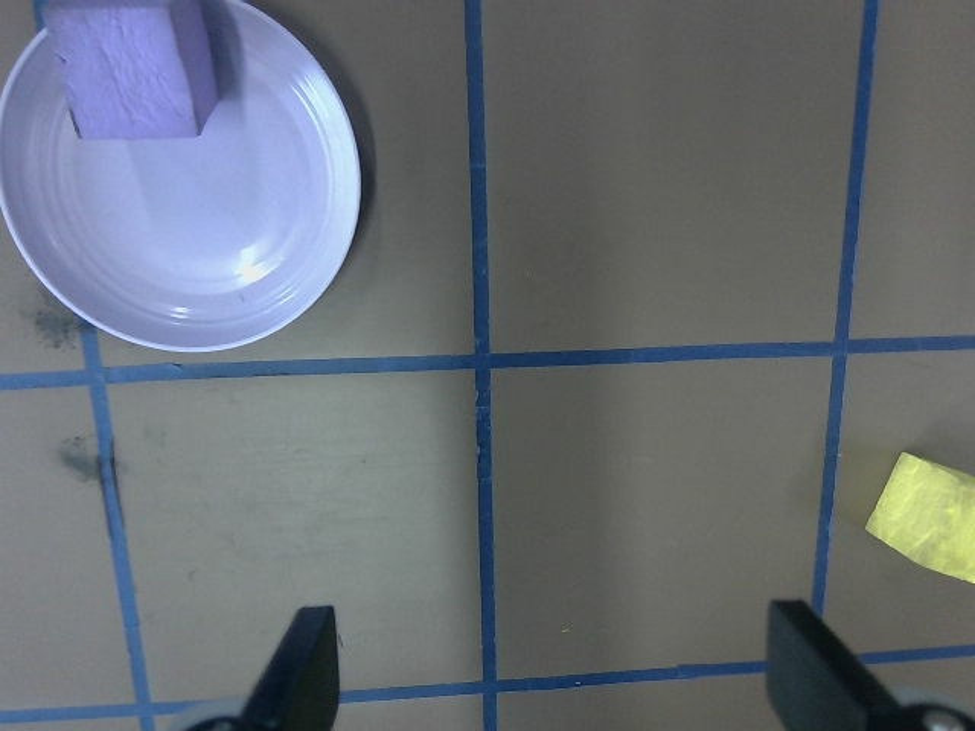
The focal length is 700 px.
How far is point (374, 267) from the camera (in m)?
0.437
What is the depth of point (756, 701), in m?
0.524
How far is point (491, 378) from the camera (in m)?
0.457
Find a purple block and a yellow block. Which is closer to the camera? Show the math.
Purple block: at (137, 61), depth: about 33.7 cm
Yellow block: at (922, 517), depth: about 45.4 cm
Comparison: 33.7 < 45.4
Closer to the camera: purple block
